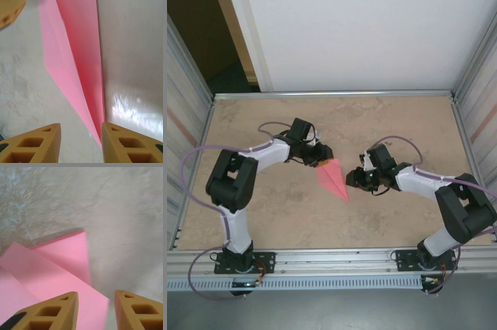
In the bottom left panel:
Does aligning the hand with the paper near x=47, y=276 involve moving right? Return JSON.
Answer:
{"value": false}
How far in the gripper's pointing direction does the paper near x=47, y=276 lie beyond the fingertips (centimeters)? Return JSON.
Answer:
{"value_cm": 2.0}
